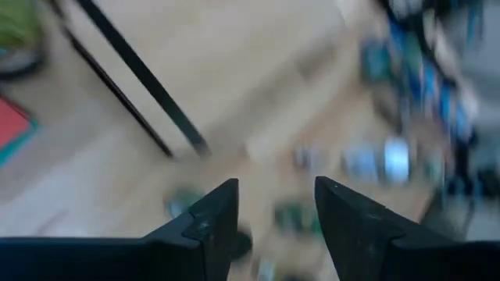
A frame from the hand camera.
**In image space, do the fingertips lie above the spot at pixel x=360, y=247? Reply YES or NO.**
YES.

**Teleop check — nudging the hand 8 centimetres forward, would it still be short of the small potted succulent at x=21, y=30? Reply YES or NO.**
YES

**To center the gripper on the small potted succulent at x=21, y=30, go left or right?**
Hmm, left.

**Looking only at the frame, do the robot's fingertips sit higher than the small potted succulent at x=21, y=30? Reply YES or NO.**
NO.

